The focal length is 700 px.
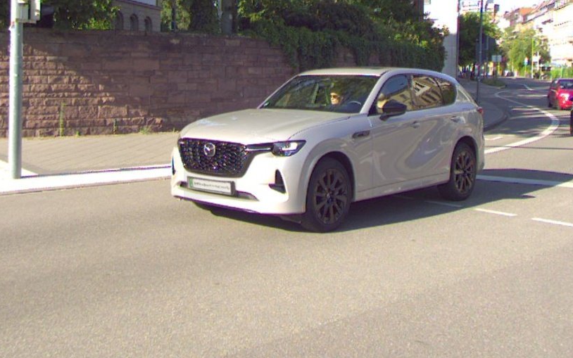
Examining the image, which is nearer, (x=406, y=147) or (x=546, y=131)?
(x=406, y=147)

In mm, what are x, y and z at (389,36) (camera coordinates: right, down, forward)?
(3338, -4515, 23108)

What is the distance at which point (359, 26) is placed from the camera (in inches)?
857

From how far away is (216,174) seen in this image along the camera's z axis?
24.6ft

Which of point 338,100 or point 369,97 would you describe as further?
point 338,100

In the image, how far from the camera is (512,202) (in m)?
9.18

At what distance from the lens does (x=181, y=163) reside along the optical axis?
7998 millimetres

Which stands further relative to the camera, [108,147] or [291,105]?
[108,147]

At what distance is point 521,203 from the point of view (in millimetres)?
9087

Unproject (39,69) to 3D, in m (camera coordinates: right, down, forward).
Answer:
(-5.38, -2.25, 14.54)

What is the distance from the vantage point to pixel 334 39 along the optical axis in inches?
794

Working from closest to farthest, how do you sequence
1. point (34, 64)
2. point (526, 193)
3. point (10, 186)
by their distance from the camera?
point (10, 186)
point (526, 193)
point (34, 64)

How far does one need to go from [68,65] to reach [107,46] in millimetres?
983

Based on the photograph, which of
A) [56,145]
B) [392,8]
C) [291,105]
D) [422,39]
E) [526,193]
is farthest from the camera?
[392,8]

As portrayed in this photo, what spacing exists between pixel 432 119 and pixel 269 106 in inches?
79.0

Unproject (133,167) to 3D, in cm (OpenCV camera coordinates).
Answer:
(-254, -17, 1146)

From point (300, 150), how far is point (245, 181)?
0.68m

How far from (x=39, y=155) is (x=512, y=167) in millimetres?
8200

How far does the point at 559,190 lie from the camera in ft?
33.7

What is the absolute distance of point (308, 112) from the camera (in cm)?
754

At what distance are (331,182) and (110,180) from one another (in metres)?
4.21

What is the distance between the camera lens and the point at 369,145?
304 inches

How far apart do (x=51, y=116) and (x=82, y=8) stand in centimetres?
243
